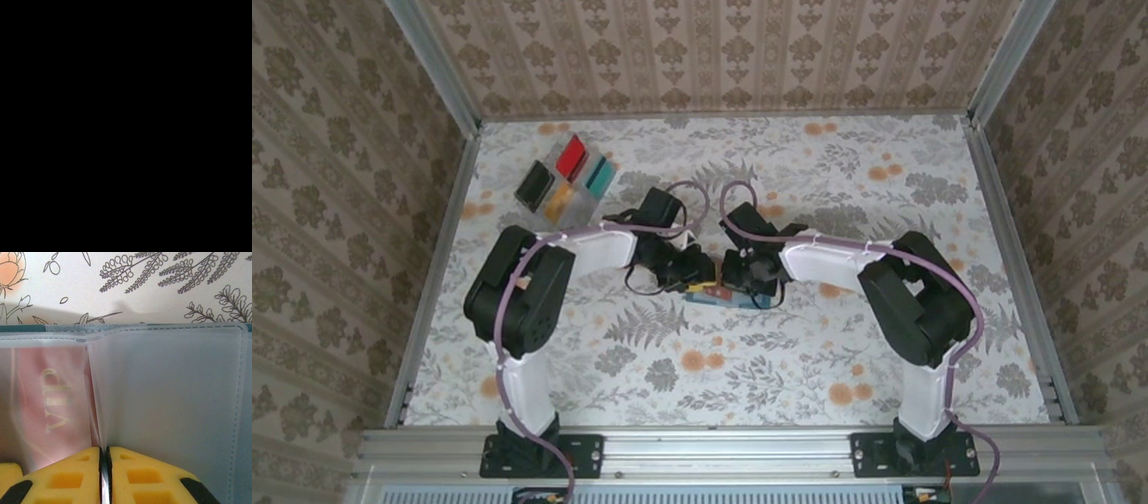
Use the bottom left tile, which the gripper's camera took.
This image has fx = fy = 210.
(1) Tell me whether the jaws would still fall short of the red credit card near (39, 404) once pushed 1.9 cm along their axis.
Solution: No.
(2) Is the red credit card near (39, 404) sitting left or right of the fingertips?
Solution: Left.
